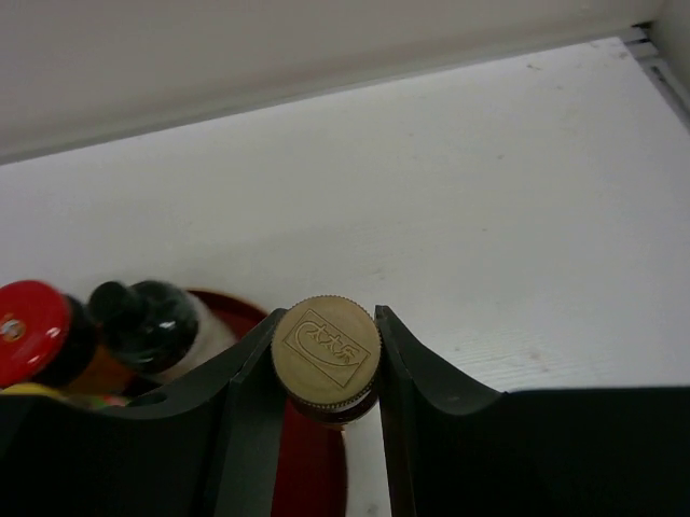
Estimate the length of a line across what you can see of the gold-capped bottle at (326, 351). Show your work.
Real size ≈ 3.6 cm
Edges: (326, 295), (326, 423)
Size in the image = 423 - 295 = 128 px
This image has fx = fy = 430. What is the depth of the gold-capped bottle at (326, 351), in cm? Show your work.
Depth = focal length · real size / size in the image = 430 · 3.6 / 128 = 12.1 cm
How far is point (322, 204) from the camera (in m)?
0.43
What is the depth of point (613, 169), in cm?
40.9
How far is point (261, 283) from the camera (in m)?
0.40
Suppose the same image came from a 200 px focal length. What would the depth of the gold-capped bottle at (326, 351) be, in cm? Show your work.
Depth = focal length · real size / size in the image = 200 · 3.6 / 128 = 5.6 cm
